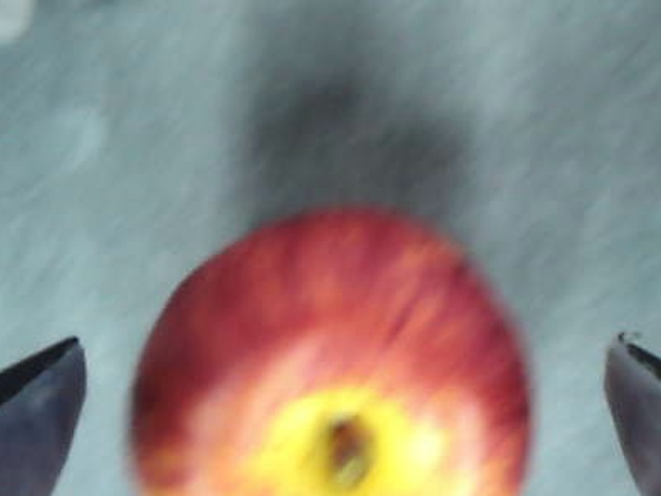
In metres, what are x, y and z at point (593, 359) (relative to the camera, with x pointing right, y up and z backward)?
(0.064, -0.027, -0.184)

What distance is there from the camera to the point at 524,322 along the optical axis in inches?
7.31

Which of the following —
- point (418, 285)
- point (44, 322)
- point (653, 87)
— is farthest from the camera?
point (44, 322)

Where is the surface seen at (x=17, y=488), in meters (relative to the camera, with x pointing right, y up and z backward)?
(-0.043, -0.033, -0.108)

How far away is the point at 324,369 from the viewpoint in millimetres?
121

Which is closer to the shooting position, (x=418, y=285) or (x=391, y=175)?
(x=418, y=285)

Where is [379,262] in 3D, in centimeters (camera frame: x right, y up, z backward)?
(0.8, -0.2, -12.5)

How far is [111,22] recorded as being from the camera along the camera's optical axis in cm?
19.5

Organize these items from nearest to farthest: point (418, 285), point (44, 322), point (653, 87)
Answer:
point (418, 285) < point (653, 87) < point (44, 322)

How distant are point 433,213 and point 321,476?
8.1 cm

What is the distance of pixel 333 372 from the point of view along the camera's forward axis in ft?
0.396

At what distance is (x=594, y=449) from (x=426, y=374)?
0.280ft

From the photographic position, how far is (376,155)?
0.188 meters

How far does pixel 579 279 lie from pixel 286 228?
86 millimetres

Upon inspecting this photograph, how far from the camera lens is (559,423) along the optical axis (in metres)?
0.186

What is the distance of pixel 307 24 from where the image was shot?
0.189 m

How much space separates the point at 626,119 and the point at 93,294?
0.463 ft

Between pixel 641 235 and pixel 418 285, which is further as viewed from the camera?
pixel 641 235

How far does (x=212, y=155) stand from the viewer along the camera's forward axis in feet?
0.635

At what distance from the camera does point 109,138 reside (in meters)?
0.197

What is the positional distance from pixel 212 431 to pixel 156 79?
10.6 centimetres

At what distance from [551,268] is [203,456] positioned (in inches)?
3.95

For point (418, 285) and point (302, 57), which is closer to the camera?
point (418, 285)
